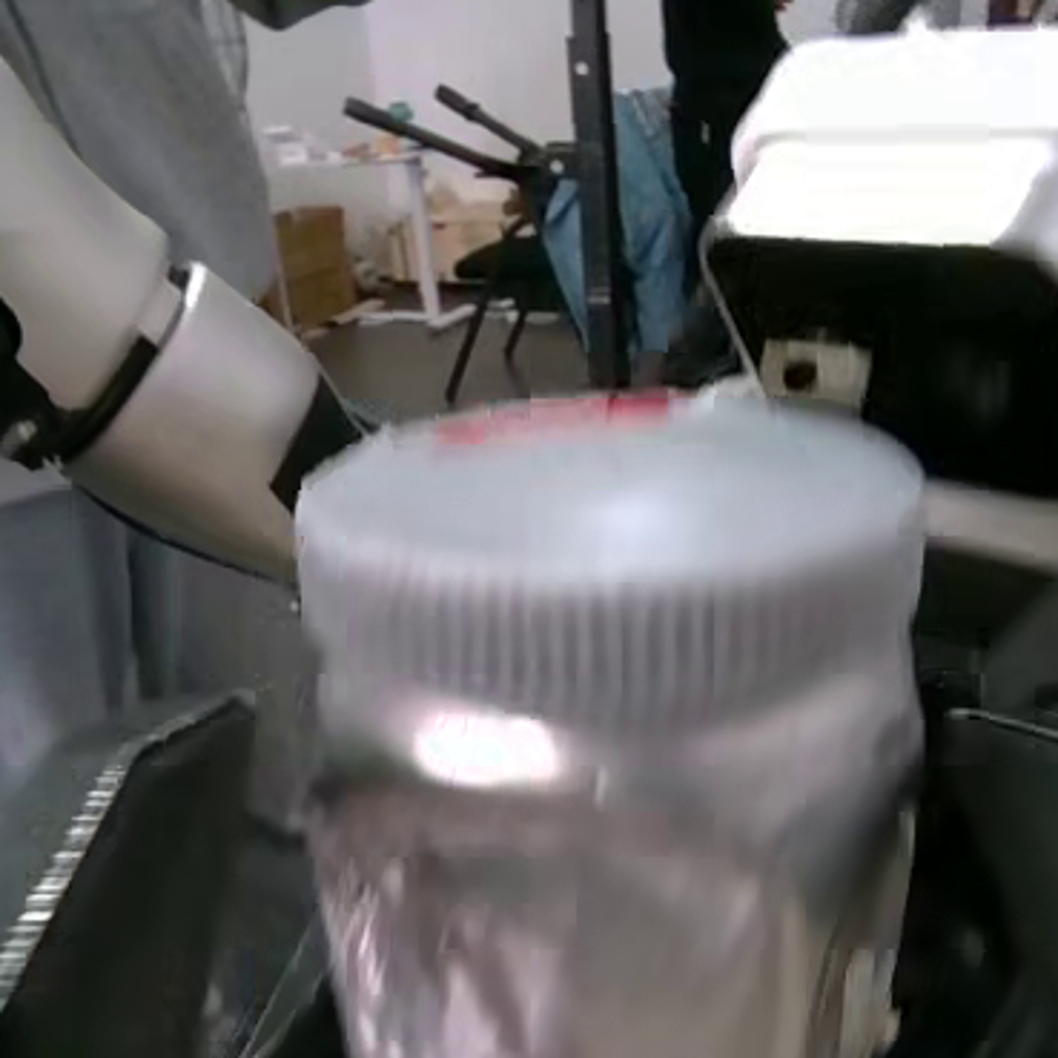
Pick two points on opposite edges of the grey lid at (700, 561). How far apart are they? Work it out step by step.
True size ≈ 5.2 cm
Edges: (299, 561), (918, 561)
Size in the image = 918 - 299 = 619 px
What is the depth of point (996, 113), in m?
0.100
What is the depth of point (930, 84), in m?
0.105
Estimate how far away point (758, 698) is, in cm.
8.5
